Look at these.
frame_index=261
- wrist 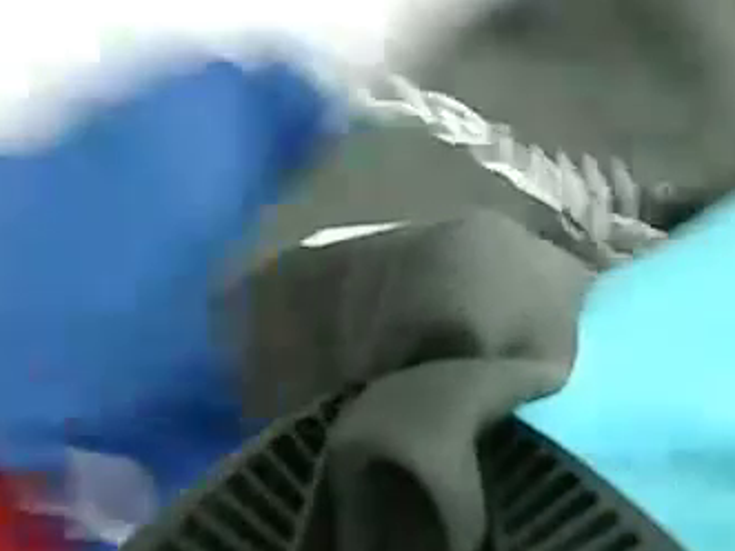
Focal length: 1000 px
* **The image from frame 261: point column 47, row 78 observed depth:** 11 inches
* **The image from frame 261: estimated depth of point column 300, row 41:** 11 inches
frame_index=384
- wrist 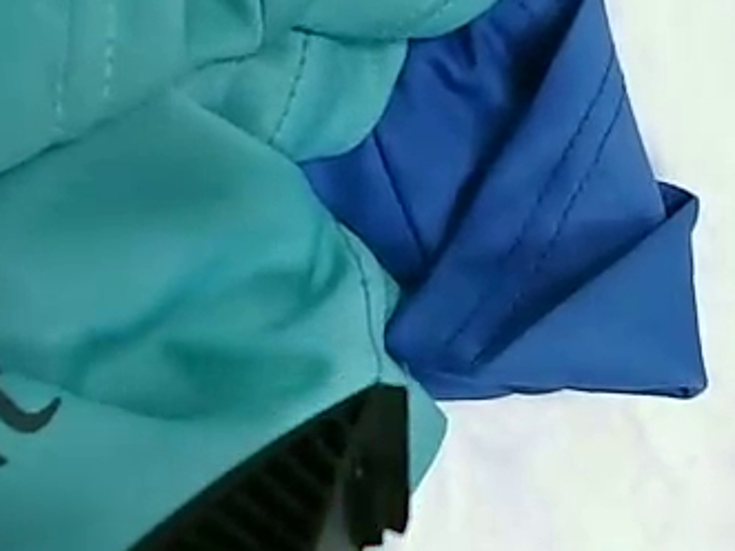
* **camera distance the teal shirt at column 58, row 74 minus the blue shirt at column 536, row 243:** -2 inches
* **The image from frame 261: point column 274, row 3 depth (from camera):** 11 inches
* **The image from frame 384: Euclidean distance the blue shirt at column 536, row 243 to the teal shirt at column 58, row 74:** 4 inches
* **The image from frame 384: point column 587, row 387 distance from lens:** 7 inches
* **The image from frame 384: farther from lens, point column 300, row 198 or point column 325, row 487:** point column 300, row 198
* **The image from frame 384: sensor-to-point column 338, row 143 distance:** 8 inches
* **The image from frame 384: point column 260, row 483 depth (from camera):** 4 inches
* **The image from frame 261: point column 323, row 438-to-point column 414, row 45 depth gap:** 6 inches
